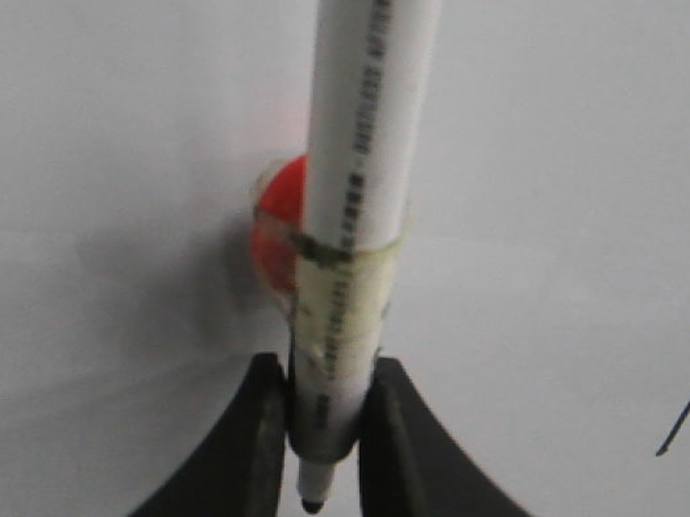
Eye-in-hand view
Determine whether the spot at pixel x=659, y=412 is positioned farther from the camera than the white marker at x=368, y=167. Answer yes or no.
yes
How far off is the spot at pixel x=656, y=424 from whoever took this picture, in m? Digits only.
0.190
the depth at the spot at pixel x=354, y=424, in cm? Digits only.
10.8
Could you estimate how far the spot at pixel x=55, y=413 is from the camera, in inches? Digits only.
5.3
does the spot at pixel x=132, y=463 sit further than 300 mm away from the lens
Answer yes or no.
no
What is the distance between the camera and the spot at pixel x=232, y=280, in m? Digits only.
0.131
